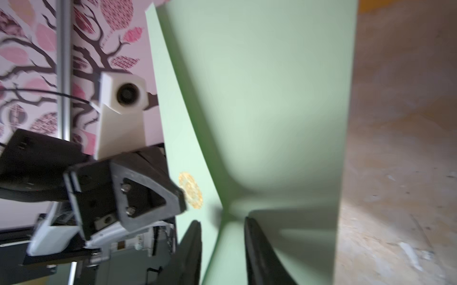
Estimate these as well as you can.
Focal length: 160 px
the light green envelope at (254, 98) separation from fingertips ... 7.3 cm.
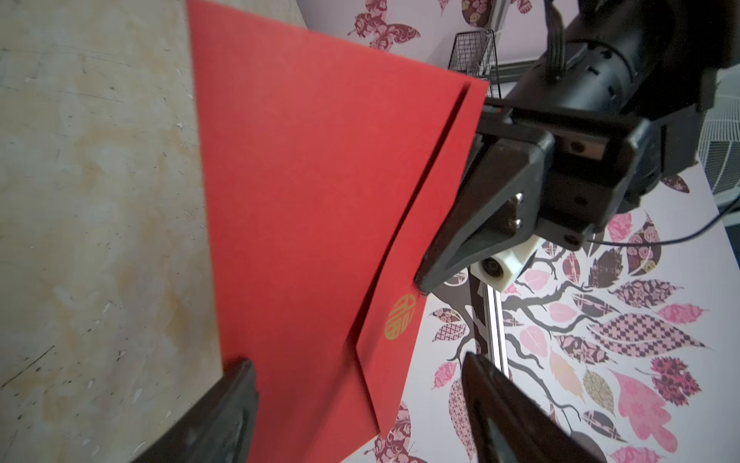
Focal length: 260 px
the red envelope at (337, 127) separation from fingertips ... 8.0 cm.
